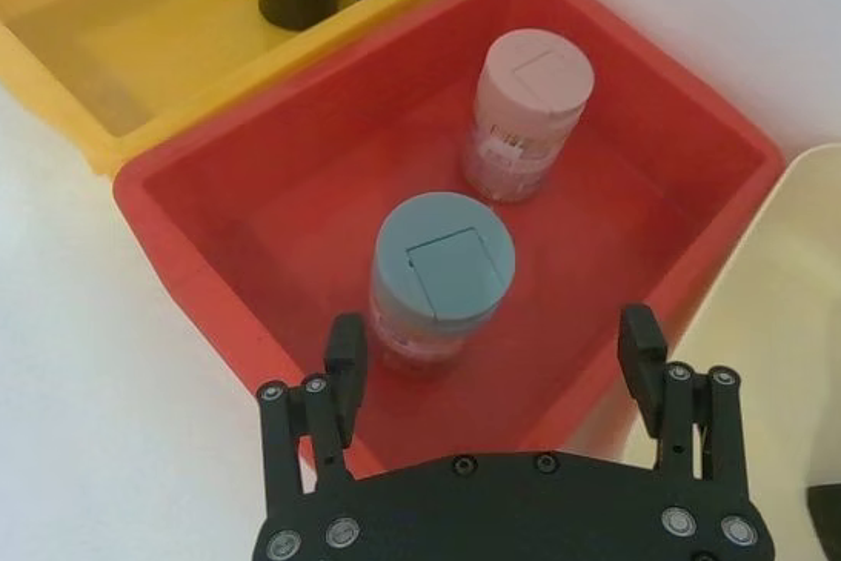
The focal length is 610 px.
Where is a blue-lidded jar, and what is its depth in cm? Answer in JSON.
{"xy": [443, 275], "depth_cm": 20.4}
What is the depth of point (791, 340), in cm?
31.3
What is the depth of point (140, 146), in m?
0.23
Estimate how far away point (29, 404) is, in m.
0.24
